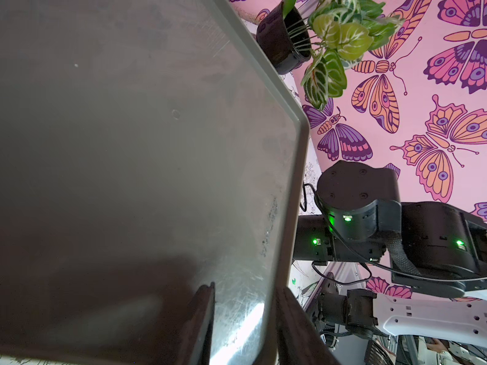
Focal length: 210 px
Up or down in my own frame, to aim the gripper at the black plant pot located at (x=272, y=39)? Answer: In the gripper's frame, the vertical direction toward the black plant pot located at (x=272, y=39) is up.
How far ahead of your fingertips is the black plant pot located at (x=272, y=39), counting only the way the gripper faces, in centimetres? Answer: The forward distance from the fingertips along the tool axis to the black plant pot located at (x=272, y=39) is 32.5 cm.
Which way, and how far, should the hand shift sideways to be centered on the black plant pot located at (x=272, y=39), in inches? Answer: The left/right displacement of the black plant pot located at (x=272, y=39) relative to the tool tip is 1.6 in to the right.
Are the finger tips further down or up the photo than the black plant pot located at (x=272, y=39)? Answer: In the photo, the finger tips appear further down.
